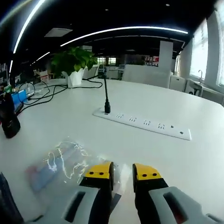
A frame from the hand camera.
The distance between the lens and the white table located at 192,159 is 13.4 cm.
The distance between the lens and the point at 184,131 is 21.8 cm.
The distance between the lens and the point at 121,102 is 39.1 cm.
The distance between the lens and the point at 171,93 is 54.8 cm.
The distance between the lens and the point at 52,115 is 31.0 cm.
The distance between the lens and the point at 123,127 is 24.6 cm.
Going straight from the point at 171,93 to the white table located at 192,159 covers 51.4 cm.
